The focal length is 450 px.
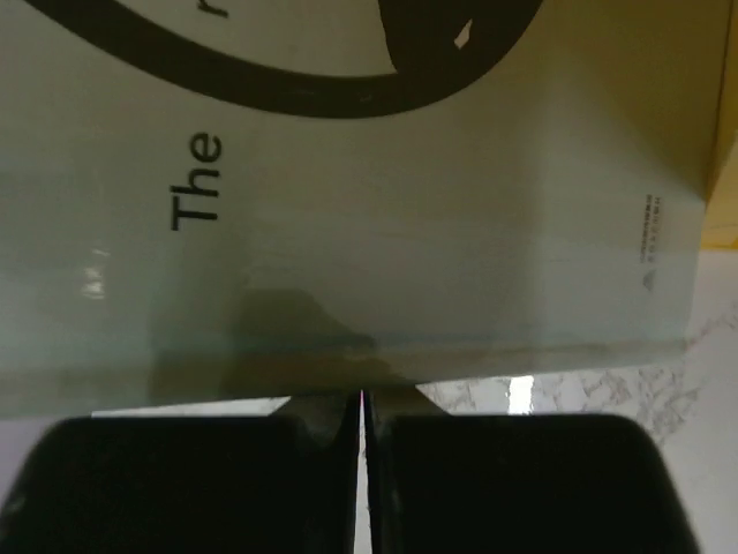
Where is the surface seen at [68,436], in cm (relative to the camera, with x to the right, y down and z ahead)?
(-2.3, 1.2, 3.4)

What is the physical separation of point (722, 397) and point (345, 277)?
191mm

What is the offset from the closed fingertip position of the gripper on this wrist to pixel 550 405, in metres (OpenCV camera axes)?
(0.096, 0.045, 0.082)

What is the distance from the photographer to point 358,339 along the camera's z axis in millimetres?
100

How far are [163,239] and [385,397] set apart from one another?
0.053m

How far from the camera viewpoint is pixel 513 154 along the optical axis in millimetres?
108

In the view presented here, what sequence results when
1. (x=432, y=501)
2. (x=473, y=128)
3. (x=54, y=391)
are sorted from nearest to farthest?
(x=432, y=501)
(x=54, y=391)
(x=473, y=128)

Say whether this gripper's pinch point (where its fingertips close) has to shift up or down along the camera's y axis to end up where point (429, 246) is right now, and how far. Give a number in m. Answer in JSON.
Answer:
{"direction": "up", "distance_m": 0.028}

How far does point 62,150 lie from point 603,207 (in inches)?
4.96

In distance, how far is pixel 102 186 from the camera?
0.265ft

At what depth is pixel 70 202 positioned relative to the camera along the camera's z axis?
80mm

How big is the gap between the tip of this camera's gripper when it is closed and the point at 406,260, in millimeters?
55

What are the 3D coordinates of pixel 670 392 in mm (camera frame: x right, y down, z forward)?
(137, 52, 202)

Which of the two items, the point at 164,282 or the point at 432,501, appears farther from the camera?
the point at 164,282

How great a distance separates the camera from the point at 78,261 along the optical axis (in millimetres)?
81

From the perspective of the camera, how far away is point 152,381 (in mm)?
87

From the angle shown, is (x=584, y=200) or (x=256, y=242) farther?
(x=584, y=200)

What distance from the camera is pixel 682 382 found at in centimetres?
20.0

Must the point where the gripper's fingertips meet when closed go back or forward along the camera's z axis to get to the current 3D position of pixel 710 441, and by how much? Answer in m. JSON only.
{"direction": "forward", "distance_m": 0.044}

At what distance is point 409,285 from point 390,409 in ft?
0.097

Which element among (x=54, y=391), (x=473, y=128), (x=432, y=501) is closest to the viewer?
(x=432, y=501)

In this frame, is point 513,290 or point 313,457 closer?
point 313,457

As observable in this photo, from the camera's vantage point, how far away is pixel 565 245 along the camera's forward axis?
0.119 metres

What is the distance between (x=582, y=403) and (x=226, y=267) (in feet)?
0.657

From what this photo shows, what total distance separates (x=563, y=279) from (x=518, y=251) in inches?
0.69

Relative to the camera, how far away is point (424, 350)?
0.352 feet

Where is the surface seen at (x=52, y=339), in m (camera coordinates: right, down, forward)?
(-0.057, 0.011, 0.080)
